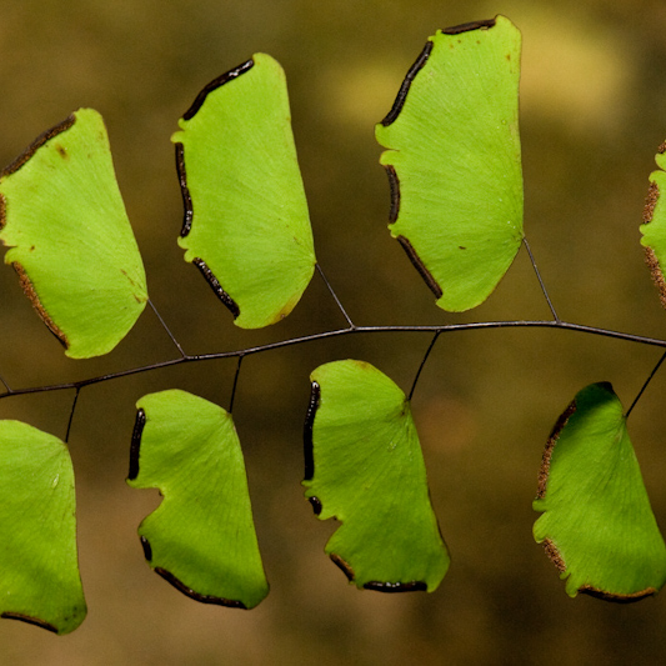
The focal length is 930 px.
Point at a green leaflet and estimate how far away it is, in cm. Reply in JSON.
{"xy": [459, 161], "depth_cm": 6.0}
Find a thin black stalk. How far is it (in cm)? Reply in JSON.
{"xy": [540, 279], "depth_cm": 6.5}
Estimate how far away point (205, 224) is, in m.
0.060
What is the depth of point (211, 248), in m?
0.060
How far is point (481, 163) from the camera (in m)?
0.060
